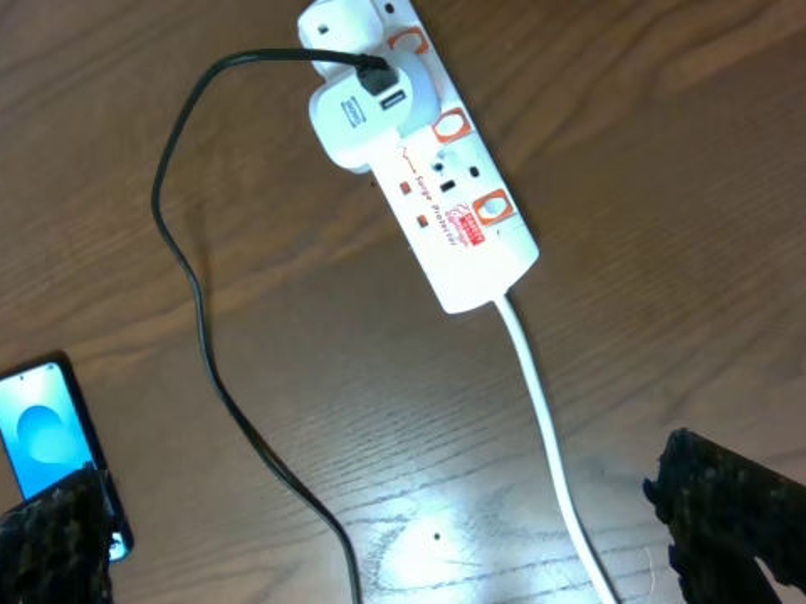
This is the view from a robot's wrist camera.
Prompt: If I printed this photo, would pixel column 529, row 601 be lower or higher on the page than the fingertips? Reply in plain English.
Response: Pixel column 529, row 601 is lower in the photo.

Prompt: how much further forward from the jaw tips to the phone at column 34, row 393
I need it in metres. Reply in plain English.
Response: Counting only the direction the gripper points, the phone at column 34, row 393 is ahead of the jaw tips by 0.264 metres.

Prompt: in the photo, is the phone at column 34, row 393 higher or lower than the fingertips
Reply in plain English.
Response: The phone at column 34, row 393 is higher in the photo.

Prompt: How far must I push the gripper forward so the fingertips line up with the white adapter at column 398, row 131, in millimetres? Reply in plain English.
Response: To be level with the white adapter at column 398, row 131, the gripper must still advance 228 millimetres.

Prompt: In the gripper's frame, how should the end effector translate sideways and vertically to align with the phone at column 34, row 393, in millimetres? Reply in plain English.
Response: The sideways and vertical offset from the gripper's axis to the phone at column 34, row 393 is 246 millimetres left and 160 millimetres down.

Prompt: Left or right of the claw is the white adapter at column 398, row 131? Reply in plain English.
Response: The white adapter at column 398, row 131 is positioned to the gripper's right.

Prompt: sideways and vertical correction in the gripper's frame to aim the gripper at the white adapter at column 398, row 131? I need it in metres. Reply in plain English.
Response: The in-plane displacement from the gripper axis to the white adapter at column 398, row 131 amounts to 0.018 metres right and 0.032 metres up.

